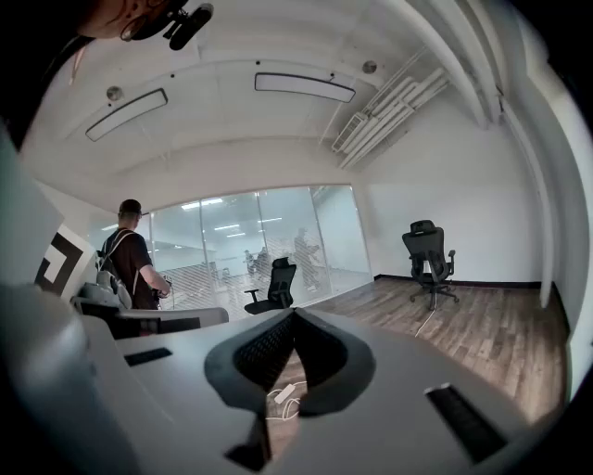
camera depth of the spot at pixel (212, 153) (m)	2.33
the spot at pixel (321, 301) to the spot at pixel (299, 231) straight line (m)	1.45
distance between the spot at pixel (311, 129) and the spot at pixel (212, 153) (m)	2.07
